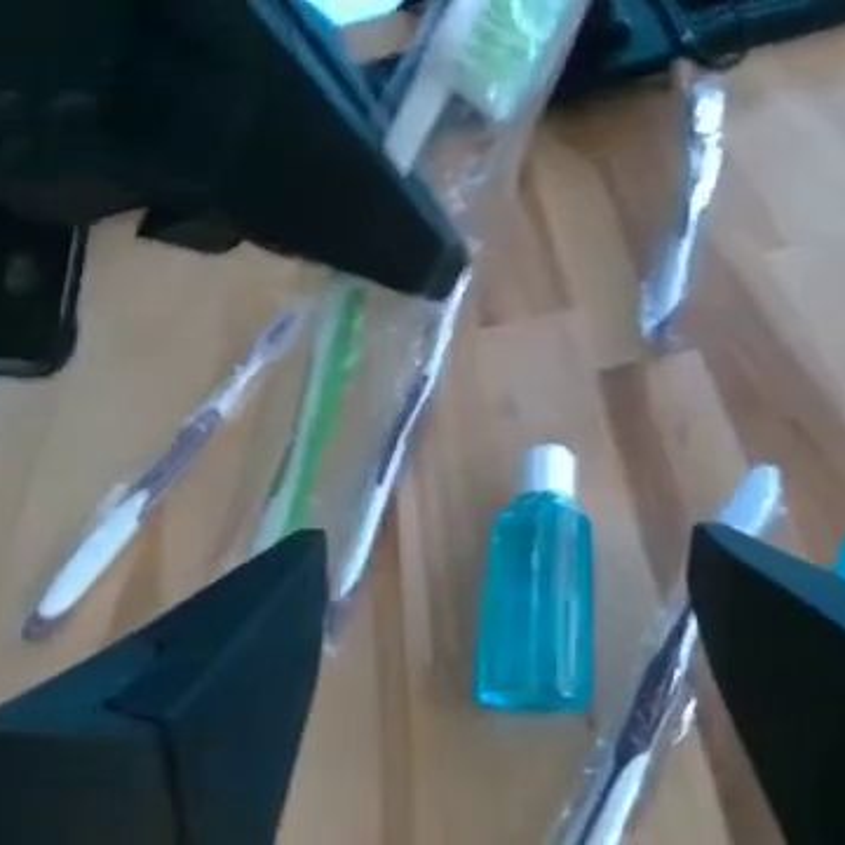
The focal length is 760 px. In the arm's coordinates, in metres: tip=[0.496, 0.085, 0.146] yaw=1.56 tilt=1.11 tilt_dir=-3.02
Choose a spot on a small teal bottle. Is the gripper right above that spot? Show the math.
Small teal bottle: at (541, 597)
Spot straight below the gripper: (623, 814)
Offset right in the picture ≈ -0.016 m
Offset up in the picture ≈ 0.062 m
Picture right, in the arm's axes = (cos(yaw), sin(yaw)) = (cos(1.56), sin(1.56)) = (0.011, 1.000)
Picture up, in the arm's axes = (-sin(yaw), cos(yaw)) = (-1.000, 0.011)
Move = offset right × picture right + offset up × picture up = -0.016 × (0.011, 1.000) + 0.062 × (-1.000, 0.011) = (-0.062, -0.015) m
Target = tip + move = (0.496, 0.085) + (-0.062, -0.015) = (0.434, 0.070) m
Distance to move = √((-0.062)² + (-0.015)²) = 0.064 m
Lined up (within 0.02 m)? 0.064 ≥ 0.02, so no
